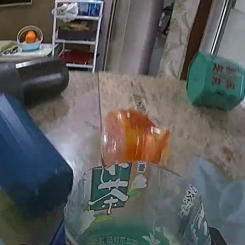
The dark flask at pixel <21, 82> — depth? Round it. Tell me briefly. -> The dark flask at pixel <21, 82> sits about 26 cm away.
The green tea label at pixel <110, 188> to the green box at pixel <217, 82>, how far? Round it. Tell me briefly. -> Best guess: 32 cm.
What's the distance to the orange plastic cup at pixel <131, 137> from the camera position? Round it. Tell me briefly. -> I'd estimate 21 cm.
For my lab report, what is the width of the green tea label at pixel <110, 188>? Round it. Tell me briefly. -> Close to 2 cm.
